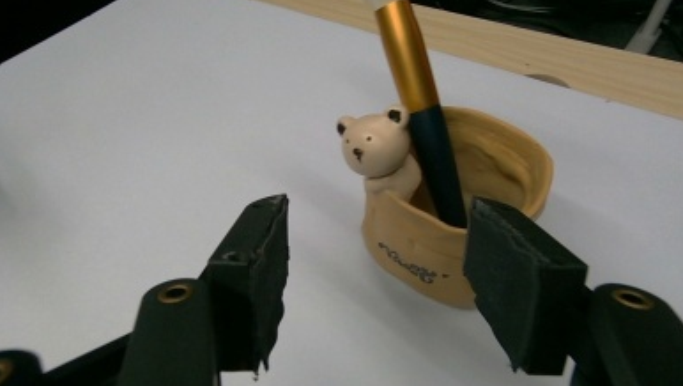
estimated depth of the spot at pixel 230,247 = 7 cm
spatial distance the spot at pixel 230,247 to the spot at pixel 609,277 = 21 cm
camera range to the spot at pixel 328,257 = 23 cm
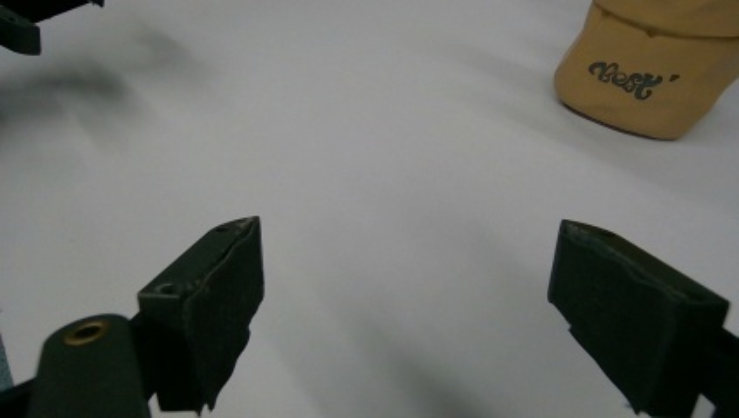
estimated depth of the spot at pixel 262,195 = 22 cm
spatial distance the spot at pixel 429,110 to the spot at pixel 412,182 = 6 cm
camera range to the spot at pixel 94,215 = 24 cm
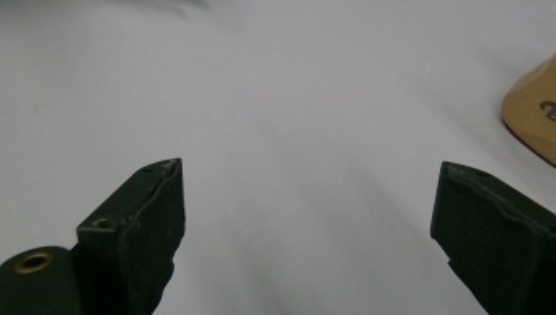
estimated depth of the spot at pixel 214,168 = 21 cm
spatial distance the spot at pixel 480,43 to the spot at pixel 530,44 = 4 cm
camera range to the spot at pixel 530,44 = 29 cm
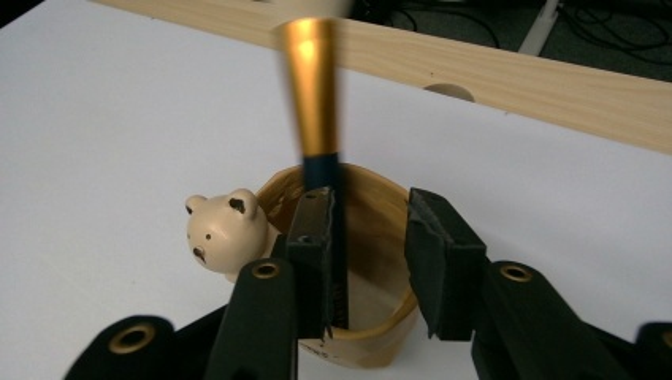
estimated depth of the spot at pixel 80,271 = 23 cm
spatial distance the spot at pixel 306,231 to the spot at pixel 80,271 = 23 cm
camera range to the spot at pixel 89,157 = 29 cm
